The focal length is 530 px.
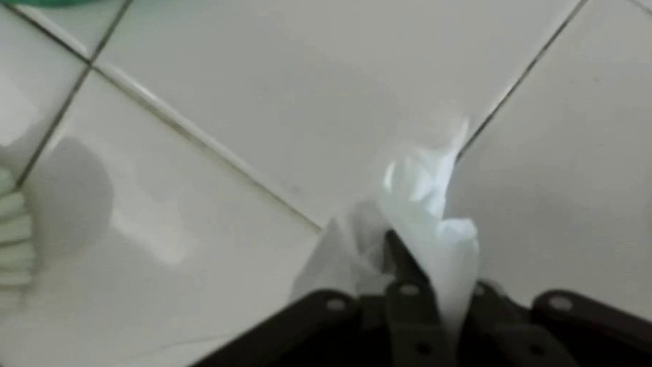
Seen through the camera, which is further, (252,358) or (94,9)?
(94,9)

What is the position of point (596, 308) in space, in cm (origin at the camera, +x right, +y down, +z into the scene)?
(6.1, 2.8, 11.9)

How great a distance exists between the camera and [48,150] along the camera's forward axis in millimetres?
174

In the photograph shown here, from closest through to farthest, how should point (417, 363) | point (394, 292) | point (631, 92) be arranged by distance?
1. point (417, 363)
2. point (394, 292)
3. point (631, 92)

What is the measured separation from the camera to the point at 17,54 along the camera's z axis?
170 millimetres

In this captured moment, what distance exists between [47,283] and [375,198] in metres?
0.117

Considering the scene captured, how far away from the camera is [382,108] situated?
0.168 m

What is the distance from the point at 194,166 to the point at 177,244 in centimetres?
2.8

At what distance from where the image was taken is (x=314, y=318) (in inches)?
4.46

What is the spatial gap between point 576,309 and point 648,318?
0.257ft

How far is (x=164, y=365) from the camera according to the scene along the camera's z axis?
0.184 metres

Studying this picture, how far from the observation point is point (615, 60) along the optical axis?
16.2 centimetres

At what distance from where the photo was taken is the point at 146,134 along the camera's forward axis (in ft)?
0.564

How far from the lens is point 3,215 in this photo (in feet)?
0.548

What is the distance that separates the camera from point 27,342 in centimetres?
18.6

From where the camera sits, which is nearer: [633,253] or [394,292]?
[394,292]

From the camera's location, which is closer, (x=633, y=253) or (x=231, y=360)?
(x=231, y=360)

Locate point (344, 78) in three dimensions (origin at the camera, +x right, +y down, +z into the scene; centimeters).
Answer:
(0.6, -3.3, 16.7)

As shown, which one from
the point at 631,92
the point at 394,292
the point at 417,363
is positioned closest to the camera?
the point at 417,363

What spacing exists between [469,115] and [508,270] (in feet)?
0.172

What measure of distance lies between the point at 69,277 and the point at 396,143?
0.397ft

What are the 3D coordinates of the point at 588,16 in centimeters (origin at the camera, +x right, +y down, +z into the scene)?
(7.8, -5.0, 16.1)

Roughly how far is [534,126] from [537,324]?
0.240 ft
